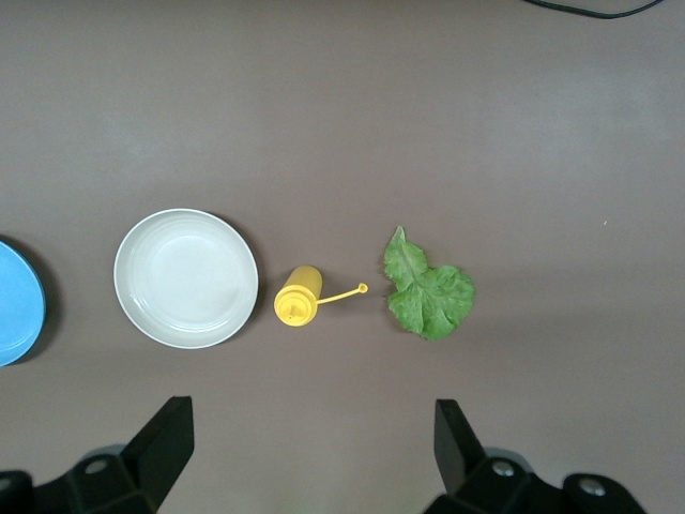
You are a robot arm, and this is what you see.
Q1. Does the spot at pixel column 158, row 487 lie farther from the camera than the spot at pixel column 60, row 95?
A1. No.

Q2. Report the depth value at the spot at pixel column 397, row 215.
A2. 58.5 centimetres.

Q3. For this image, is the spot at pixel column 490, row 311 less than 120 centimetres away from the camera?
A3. Yes.

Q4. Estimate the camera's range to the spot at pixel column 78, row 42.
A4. 53.9 centimetres.

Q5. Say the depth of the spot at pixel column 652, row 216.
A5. 59.1 centimetres.

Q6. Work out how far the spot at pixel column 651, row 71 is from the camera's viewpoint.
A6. 55.9 centimetres.

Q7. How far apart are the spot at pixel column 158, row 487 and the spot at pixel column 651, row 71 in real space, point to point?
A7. 72.0 centimetres.

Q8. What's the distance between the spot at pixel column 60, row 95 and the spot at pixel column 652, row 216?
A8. 84.0 centimetres.

